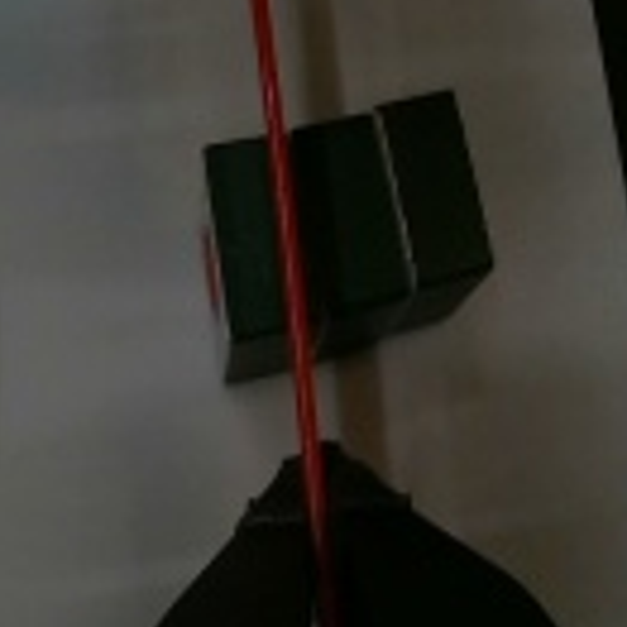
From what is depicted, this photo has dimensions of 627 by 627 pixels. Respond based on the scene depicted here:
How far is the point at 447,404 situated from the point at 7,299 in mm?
119

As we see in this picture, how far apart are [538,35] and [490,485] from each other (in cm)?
10.2

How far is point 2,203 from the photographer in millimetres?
197

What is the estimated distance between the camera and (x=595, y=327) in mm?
211

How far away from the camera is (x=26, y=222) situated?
19.6 centimetres

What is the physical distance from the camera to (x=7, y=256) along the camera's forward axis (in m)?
0.194

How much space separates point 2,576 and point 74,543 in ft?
0.061

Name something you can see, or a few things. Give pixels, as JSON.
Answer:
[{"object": "roll", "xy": [394, 208]}, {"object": "knife", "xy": [294, 232]}]

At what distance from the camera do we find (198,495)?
7.36 inches

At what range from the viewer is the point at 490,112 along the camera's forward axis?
0.218 metres

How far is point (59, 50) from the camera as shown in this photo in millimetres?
207

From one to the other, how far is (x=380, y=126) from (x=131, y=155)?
0.252ft

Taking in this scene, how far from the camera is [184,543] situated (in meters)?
0.184

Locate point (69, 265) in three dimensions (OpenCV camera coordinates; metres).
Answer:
(-0.065, -0.009, 0.195)

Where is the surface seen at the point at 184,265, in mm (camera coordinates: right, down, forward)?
(-35, -9, 198)
